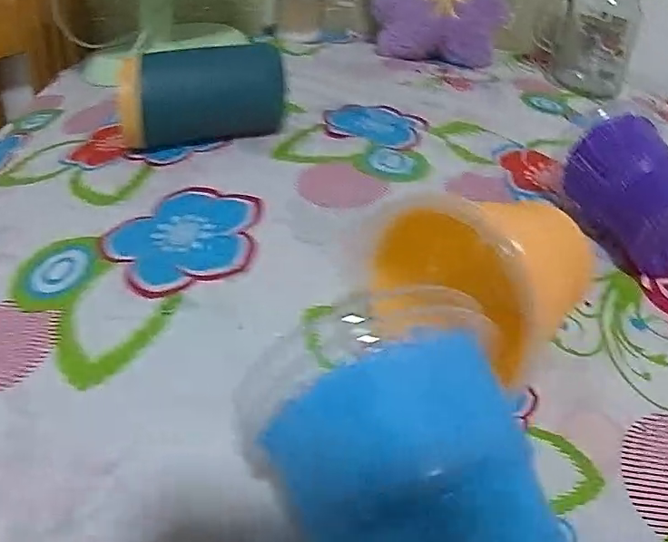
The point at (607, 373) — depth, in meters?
Roughly 0.211 m.

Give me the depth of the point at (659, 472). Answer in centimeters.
Approximately 17.2 cm.

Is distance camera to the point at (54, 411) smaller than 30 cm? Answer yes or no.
Yes.

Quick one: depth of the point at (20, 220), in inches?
It's roughly 11.9 in from the lens.

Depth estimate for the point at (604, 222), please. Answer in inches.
Maybe 10.9 in.

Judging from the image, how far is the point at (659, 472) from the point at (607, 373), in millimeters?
It comes to 51 mm.

